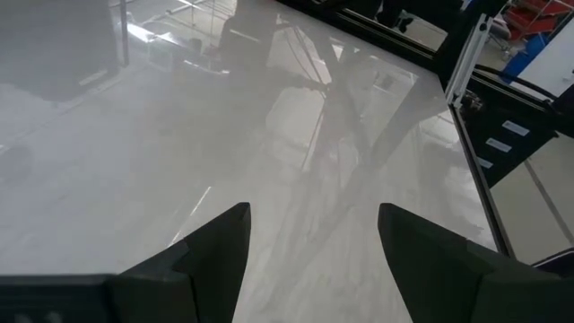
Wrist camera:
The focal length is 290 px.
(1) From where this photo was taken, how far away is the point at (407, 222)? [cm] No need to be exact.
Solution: 9 centimetres
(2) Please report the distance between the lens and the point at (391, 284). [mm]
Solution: 173 millimetres
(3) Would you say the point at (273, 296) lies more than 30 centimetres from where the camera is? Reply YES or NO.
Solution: NO
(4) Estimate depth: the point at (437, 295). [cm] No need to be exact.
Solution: 7 centimetres
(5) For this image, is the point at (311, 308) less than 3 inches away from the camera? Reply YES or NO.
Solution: NO
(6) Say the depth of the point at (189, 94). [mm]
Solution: 238 millimetres
